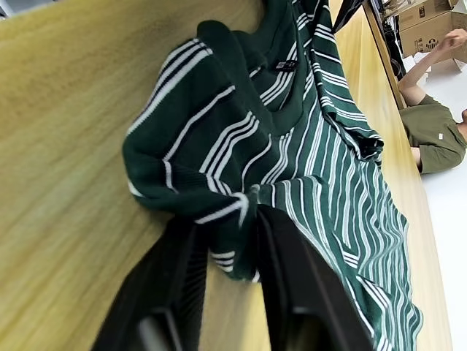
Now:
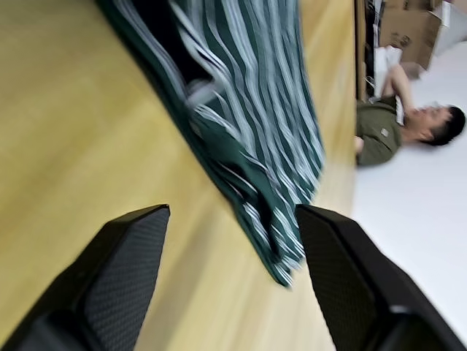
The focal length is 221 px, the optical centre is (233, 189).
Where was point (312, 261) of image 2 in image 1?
on the gripper
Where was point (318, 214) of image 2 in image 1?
on the gripper
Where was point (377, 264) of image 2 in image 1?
on the gripper
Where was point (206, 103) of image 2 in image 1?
moved
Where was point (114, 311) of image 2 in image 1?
on the gripper
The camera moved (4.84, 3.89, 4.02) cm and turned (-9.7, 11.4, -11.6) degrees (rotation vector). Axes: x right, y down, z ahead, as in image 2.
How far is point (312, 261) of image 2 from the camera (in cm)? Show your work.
Same point in image 1: it moves with the camera, so can't triangulate
Depth ≈ 8.8 cm
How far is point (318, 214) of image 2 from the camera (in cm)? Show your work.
Same point in image 1: it moves with the camera, so can't triangulate
Depth ≈ 8.2 cm
